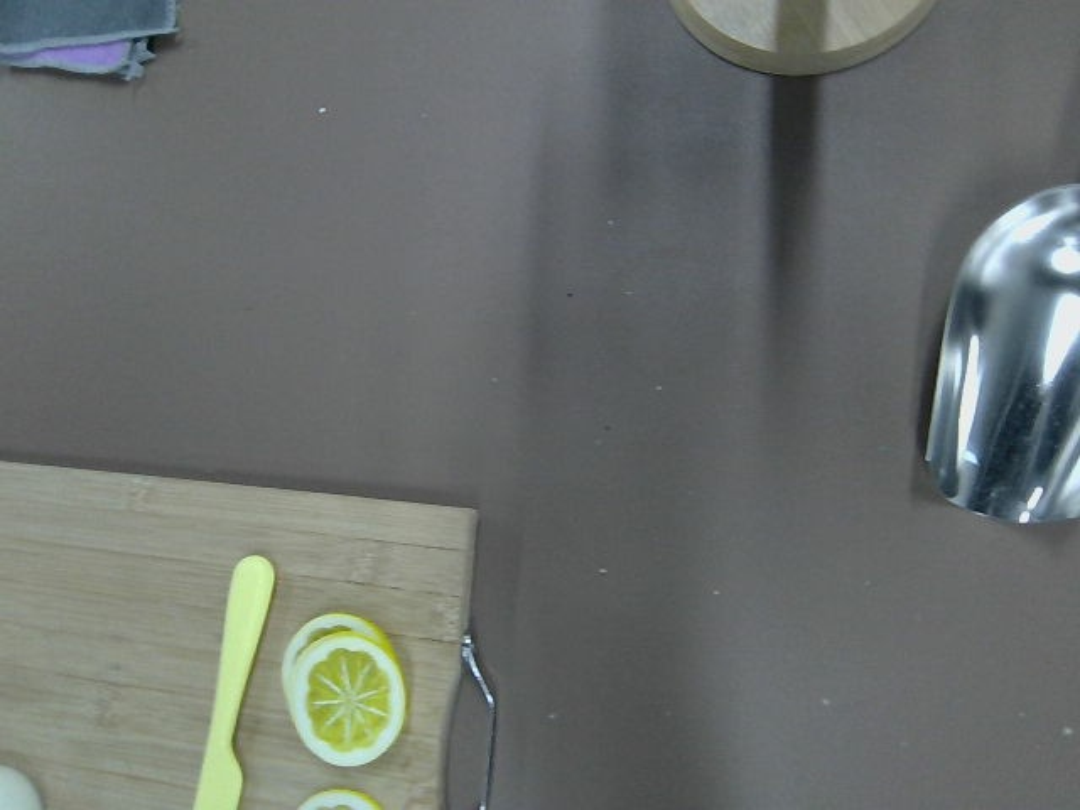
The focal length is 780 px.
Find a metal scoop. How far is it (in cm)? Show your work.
Position in the image: (1003, 442)
Edges: (1003, 215), (1003, 518)
Apparent size = 518 - 215 = 303 px
True size: about 13.1 cm
Distance from the camera = focal length * true size / apparent size = 780 * 13.1 / 303 = 33.7 cm
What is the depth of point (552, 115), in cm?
41.6
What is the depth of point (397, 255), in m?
0.421
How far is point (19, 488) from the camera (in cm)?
43.9
